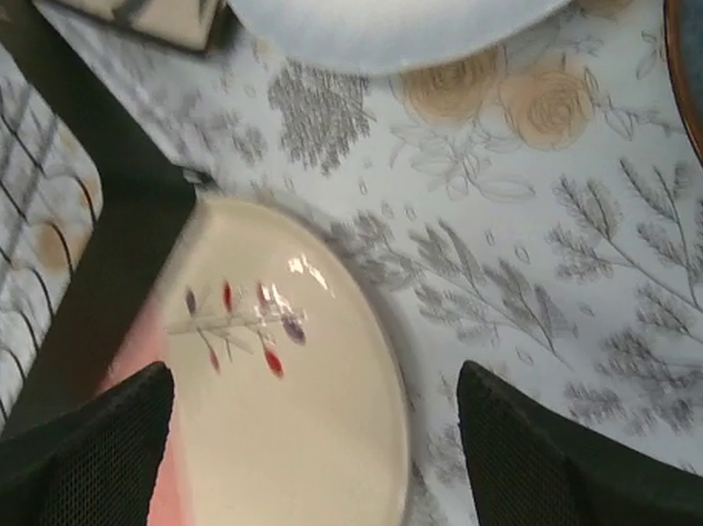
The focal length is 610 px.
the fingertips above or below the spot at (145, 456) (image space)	above
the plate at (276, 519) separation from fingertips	160 millimeters
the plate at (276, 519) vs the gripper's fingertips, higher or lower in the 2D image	lower
